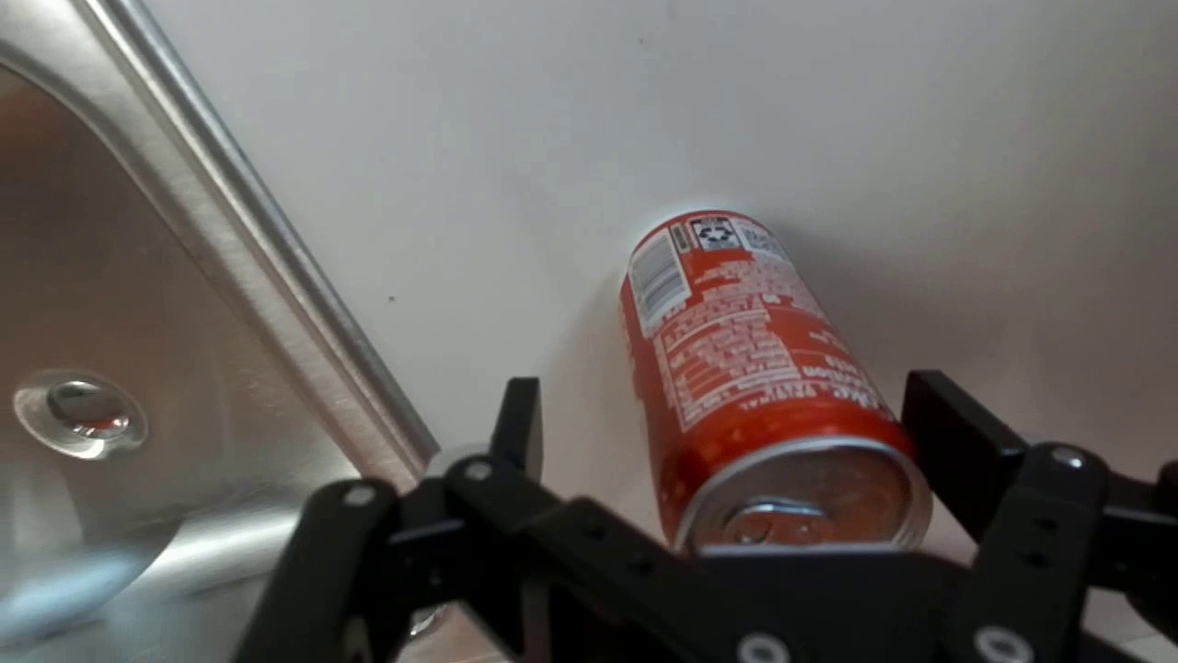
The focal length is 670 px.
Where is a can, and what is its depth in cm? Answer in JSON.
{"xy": [783, 468], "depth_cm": 14.1}
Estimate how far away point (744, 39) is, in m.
0.188
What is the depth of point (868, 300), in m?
0.242
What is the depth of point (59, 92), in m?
0.185
